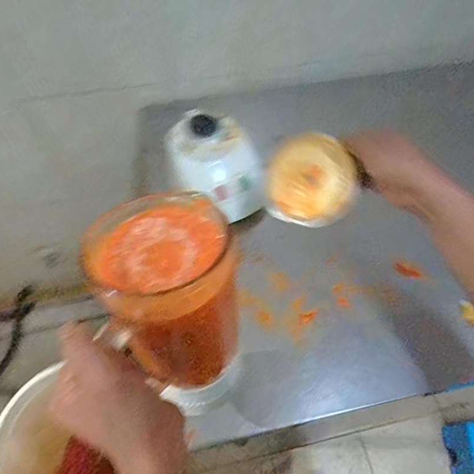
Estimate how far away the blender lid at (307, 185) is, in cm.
50.9
